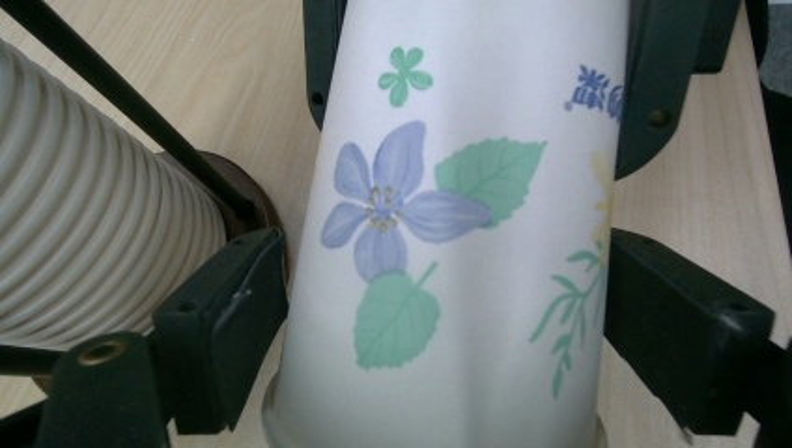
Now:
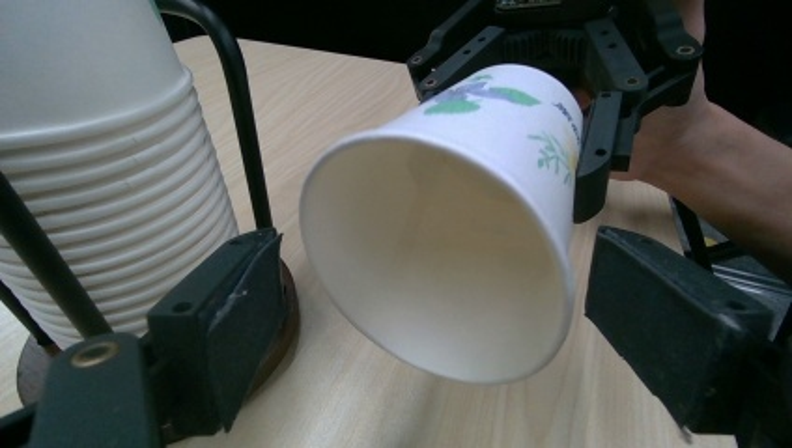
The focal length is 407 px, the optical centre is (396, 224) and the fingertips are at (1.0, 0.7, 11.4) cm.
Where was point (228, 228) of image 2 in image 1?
[138, 164]
